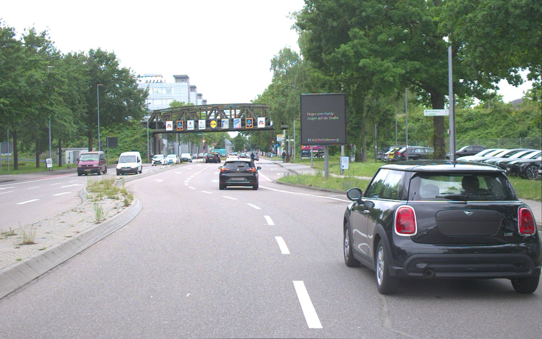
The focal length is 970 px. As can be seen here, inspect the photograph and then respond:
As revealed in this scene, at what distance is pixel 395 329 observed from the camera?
8.75m

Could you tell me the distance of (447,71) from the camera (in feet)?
142

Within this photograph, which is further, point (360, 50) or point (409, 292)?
point (360, 50)

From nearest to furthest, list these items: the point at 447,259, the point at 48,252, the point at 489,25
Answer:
the point at 447,259 → the point at 48,252 → the point at 489,25

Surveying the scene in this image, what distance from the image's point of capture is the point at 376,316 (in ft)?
29.2

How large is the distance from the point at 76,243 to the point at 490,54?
1538cm

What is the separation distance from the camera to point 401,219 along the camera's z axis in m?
9.55

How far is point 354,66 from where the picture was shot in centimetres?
4420

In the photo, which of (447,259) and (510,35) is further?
(510,35)

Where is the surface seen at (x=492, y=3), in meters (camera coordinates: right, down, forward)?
(6.24, -4.52, 27.03)

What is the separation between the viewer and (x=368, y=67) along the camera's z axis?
5017cm

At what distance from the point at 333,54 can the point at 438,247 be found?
35691 mm

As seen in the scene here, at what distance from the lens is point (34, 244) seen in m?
13.8

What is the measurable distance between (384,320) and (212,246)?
6.99m

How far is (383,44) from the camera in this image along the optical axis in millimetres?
43846

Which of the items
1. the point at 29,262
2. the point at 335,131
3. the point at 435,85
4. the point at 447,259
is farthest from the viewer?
the point at 335,131

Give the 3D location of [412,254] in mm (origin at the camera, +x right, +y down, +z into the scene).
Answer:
(1396, 865, 9465)

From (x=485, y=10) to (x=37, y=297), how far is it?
2121 cm

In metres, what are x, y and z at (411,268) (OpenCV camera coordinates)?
(1.38, 0.99, 9.38)

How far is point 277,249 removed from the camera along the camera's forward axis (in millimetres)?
14966

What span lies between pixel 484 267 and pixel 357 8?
36.9m

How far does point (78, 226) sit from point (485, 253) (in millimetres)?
9727

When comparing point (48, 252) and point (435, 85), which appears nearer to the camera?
point (48, 252)
